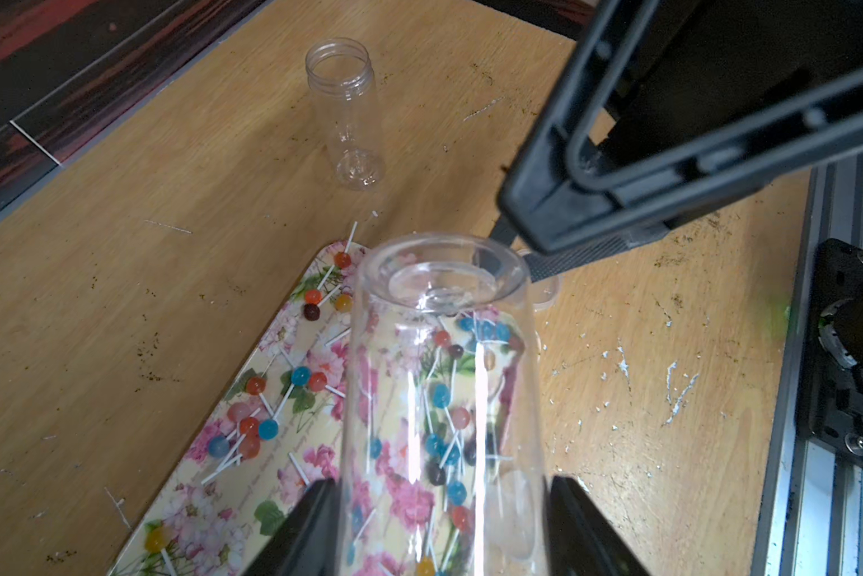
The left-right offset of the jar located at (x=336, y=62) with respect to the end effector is 82 millimetres to the left.
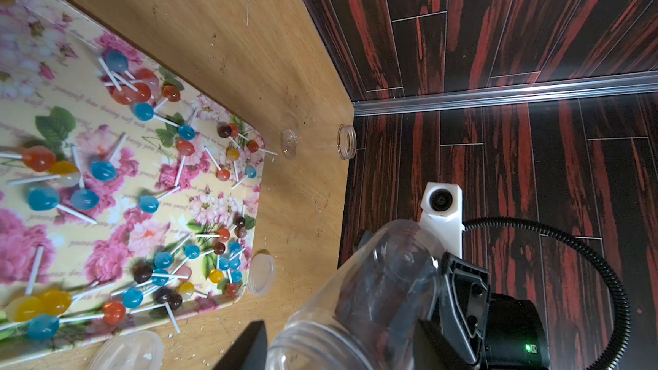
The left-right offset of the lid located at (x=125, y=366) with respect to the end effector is 179 millimetres to the left.
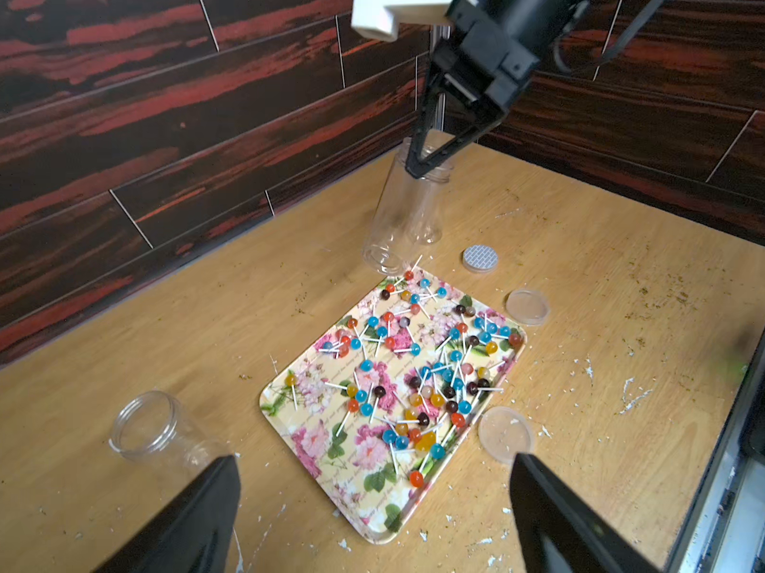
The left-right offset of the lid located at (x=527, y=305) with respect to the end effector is 226 millimetres to the right.
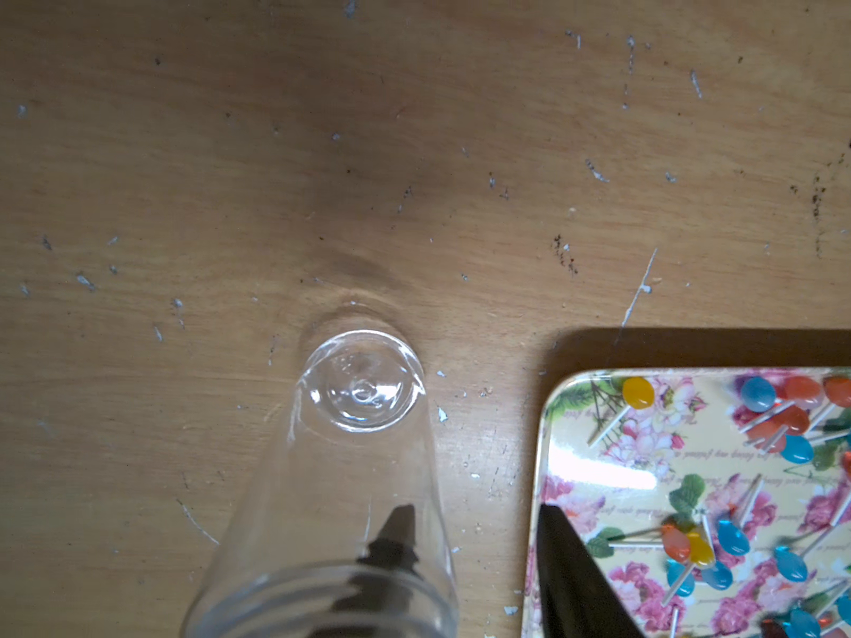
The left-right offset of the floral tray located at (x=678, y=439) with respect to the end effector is 107 millimetres to the right.
